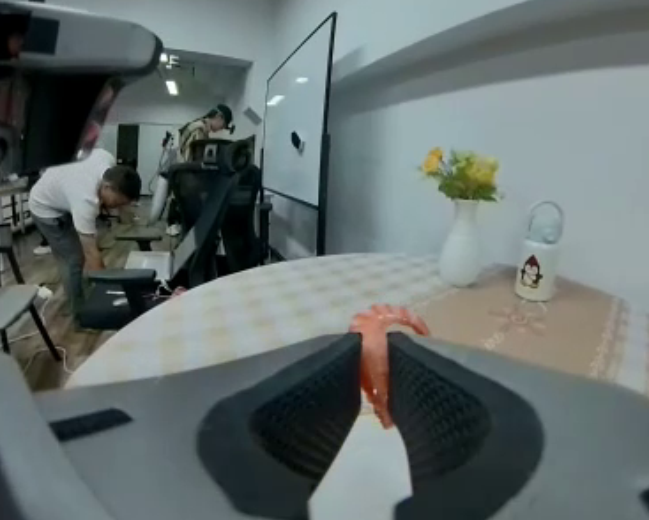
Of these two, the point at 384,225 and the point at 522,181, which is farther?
the point at 384,225

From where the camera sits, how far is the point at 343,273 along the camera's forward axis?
0.67 m

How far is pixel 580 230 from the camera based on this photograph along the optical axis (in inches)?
19.19

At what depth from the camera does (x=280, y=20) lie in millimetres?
2097

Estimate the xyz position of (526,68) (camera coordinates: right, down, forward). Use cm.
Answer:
(56.8, -53.4, 49.5)

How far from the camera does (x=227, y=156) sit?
108.2 cm

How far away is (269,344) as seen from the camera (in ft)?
1.32

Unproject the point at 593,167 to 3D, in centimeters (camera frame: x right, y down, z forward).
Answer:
(64.8, -19.7, 42.0)

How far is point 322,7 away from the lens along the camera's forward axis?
4.144 feet

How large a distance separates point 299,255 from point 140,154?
417.3 cm

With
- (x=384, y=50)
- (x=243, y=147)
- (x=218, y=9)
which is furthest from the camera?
(x=218, y=9)

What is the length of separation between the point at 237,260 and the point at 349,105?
114.4cm

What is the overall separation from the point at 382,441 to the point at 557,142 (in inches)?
30.17

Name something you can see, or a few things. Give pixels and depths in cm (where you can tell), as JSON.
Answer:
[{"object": "small white jar", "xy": [534, 255], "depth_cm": 44.2}, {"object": "shrimp", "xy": [375, 358]}]

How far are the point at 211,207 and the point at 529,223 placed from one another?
1.15 metres

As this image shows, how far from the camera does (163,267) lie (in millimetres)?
1185

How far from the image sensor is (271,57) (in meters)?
2.39

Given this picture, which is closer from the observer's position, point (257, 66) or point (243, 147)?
point (243, 147)
